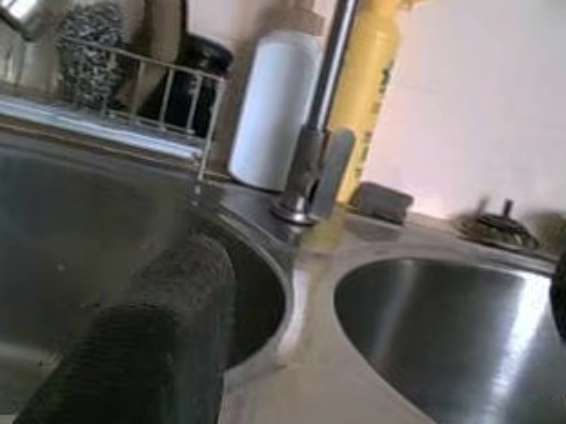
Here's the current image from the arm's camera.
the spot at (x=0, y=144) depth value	571 mm
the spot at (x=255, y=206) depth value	585 mm
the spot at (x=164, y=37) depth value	566 mm
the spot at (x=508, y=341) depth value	604 mm
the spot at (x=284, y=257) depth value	492 mm
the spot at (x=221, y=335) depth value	93 mm
